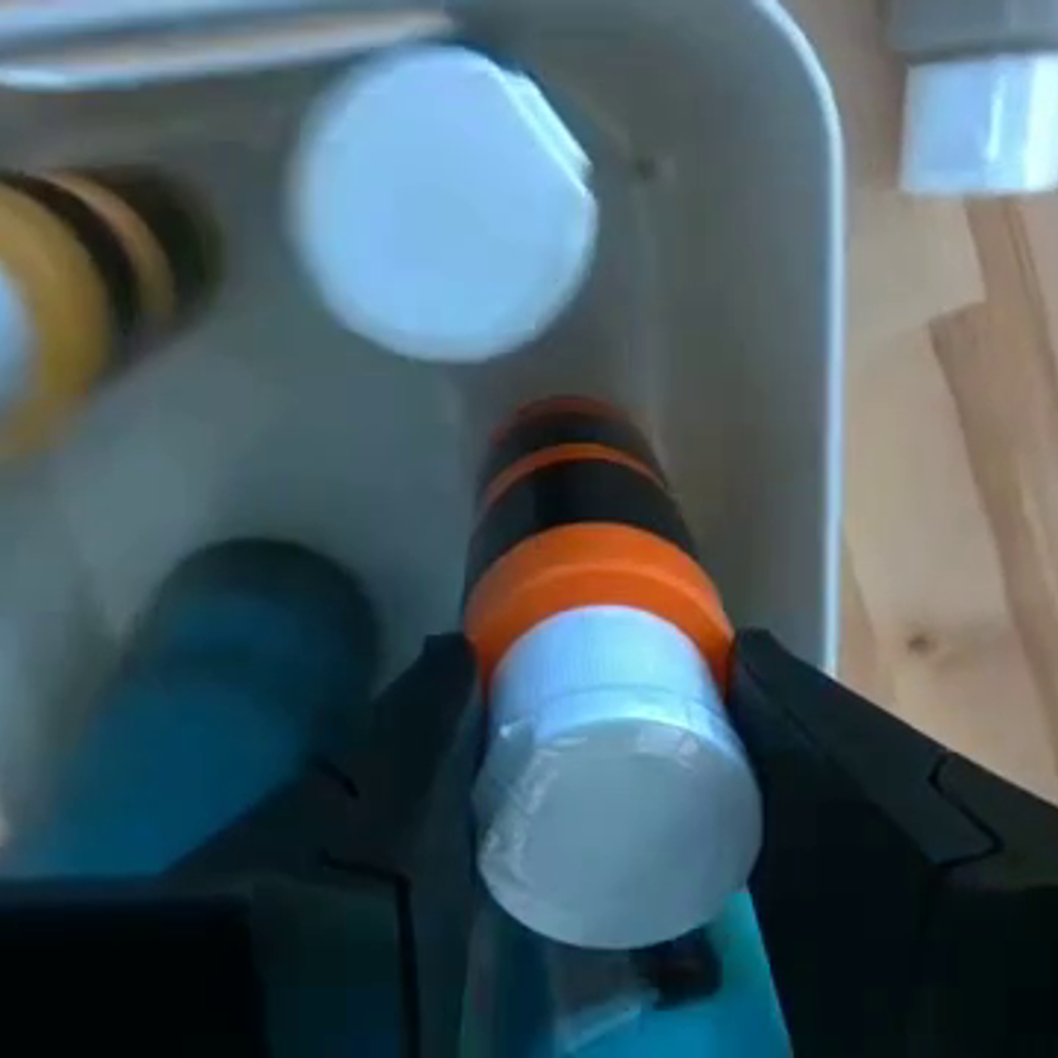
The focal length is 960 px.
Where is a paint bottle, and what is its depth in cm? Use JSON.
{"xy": [615, 789], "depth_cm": 8.3}
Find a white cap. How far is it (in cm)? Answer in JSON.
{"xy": [439, 210], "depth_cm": 8.7}
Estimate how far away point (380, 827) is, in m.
0.06
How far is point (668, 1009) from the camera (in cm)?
9.4
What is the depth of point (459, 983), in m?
0.08
